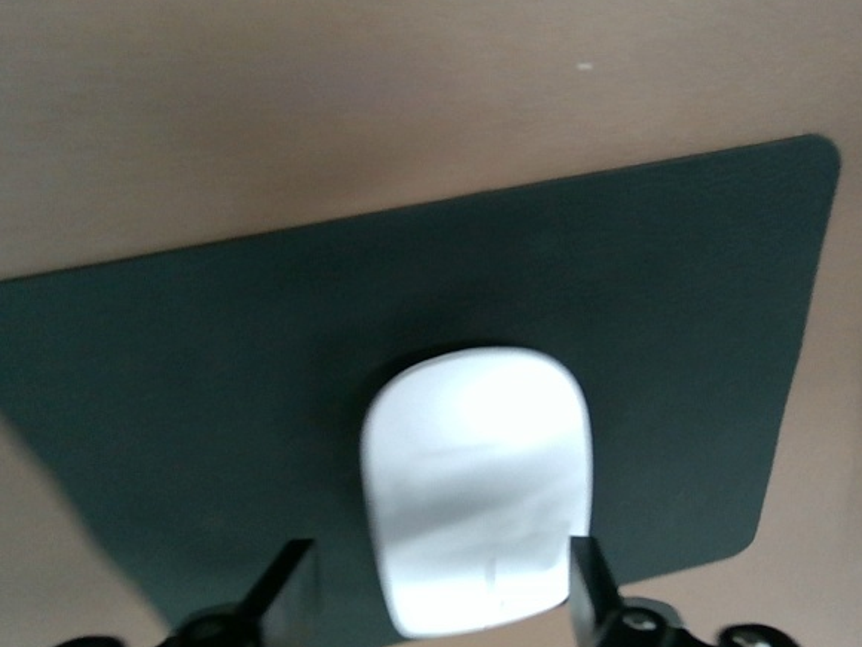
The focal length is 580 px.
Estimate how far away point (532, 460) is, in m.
0.154
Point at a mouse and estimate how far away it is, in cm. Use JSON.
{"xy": [477, 436], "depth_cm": 14.6}
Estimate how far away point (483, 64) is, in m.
0.113
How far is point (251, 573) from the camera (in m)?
0.176
